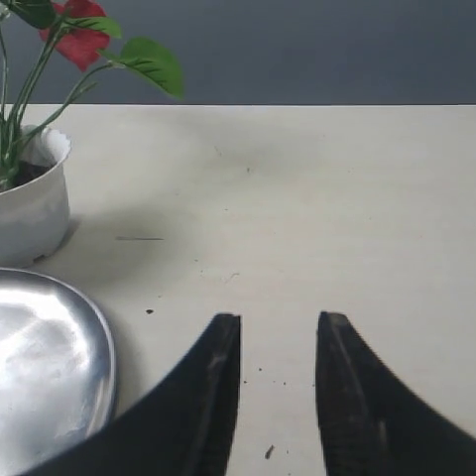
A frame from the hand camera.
Operator: How far ahead of the fingertips, in the direction they point, is the pot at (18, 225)? Answer in a sentence.
Robot: The pot is 25.4 centimeters ahead.
Operator: The gripper must shift which way to line up with the pot, left or right? Tell me briefly.
Robot: Hmm, left.
